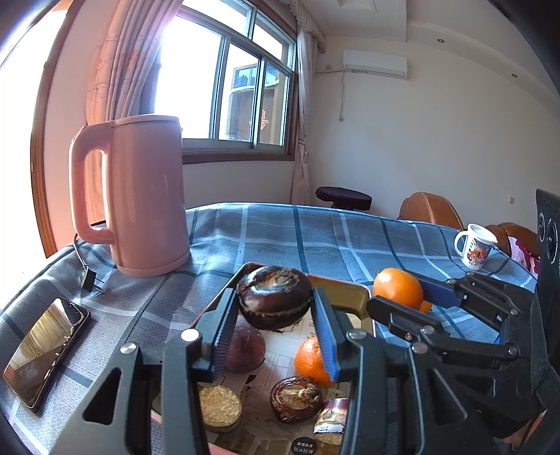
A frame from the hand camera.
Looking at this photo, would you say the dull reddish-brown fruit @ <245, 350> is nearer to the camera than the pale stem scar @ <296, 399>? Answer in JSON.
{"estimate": false}
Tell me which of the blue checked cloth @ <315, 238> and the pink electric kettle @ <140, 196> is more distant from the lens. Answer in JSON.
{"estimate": "blue checked cloth"}
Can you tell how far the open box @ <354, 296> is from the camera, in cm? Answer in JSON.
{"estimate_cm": 23.1}
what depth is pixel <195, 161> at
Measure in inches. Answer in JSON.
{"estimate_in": 45.5}
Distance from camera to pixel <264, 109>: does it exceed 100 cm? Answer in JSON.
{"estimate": true}
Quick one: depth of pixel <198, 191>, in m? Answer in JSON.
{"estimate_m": 1.256}
